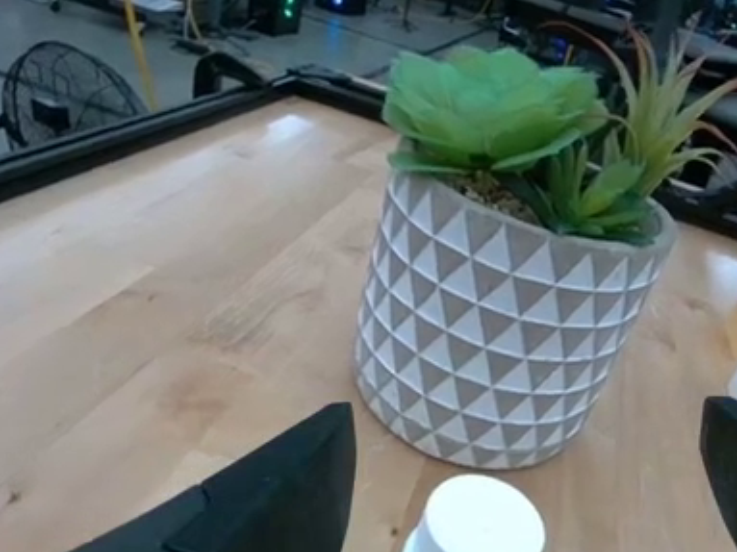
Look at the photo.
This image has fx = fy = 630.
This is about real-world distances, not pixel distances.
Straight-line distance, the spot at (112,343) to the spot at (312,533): 26.2 cm.
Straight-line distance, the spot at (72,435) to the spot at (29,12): 416.4 cm.
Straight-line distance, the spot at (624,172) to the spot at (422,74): 9.3 cm.
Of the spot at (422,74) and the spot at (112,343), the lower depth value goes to the spot at (422,74).
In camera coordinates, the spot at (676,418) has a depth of 34.0 cm.
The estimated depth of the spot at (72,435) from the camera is 26.6 cm.
